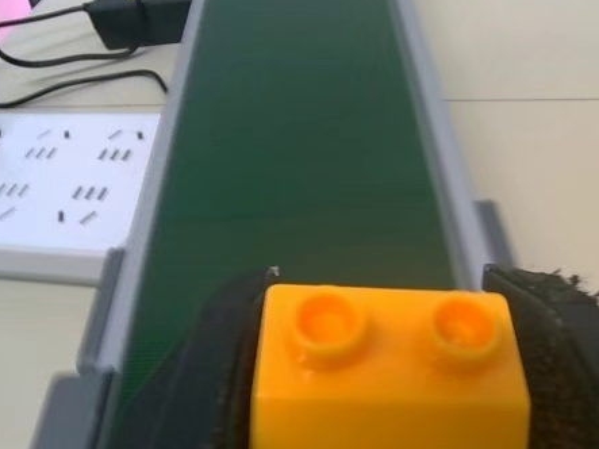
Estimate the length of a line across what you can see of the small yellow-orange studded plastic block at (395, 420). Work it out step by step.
Actual size ≈ 3.4 cm
Opposite edges: (250, 420), (529, 420)
Apparent size = 529 - 250 = 279 px
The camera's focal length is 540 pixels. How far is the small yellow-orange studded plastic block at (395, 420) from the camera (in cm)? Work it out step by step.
Depth = focal length × actual size / apparent size = 540 × 3.4 / 279 = 6.6 cm
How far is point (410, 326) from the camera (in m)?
0.070
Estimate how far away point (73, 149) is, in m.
0.270
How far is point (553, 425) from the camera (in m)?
0.067
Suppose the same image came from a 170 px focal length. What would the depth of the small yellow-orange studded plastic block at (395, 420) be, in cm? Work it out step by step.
Depth = focal length × actual size / apparent size = 170 × 3.4 / 279 = 2.1 cm
